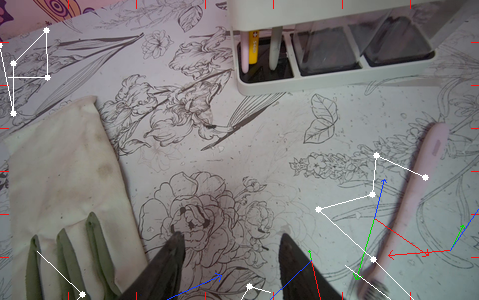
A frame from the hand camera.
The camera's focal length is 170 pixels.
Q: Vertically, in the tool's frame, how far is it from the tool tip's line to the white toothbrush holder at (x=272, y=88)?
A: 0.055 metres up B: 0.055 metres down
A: A
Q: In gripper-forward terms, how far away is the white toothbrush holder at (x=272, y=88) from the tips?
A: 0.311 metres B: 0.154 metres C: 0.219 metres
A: B
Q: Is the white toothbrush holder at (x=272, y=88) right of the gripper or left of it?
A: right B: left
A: A
